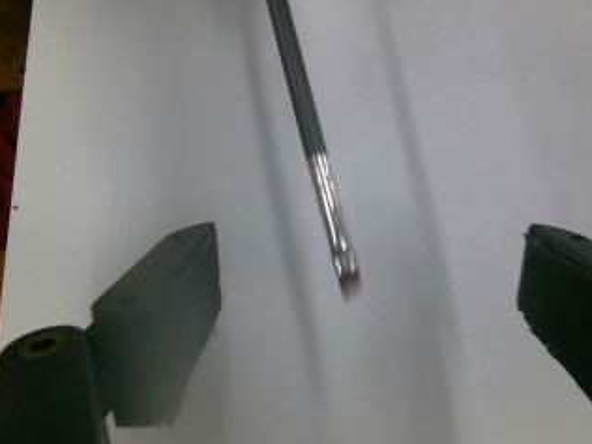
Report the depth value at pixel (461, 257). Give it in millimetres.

156

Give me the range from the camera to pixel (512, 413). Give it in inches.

5.6

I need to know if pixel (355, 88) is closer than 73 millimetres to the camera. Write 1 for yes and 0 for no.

0

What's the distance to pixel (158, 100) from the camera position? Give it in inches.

7.2

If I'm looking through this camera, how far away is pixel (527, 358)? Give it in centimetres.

14.5

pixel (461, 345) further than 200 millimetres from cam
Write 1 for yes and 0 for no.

0

